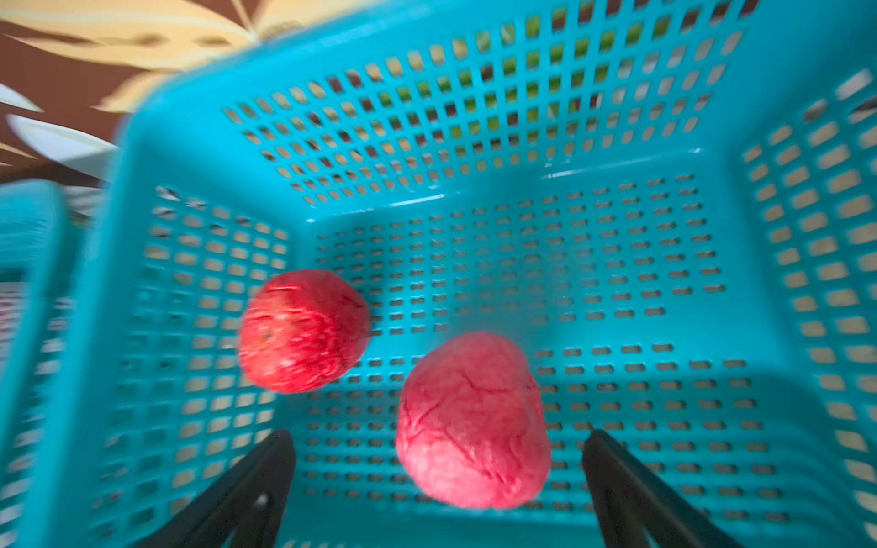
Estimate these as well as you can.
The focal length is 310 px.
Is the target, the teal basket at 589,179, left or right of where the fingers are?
right
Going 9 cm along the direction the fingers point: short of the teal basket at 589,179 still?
yes
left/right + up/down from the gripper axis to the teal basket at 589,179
9.5 cm right and 5.0 cm up
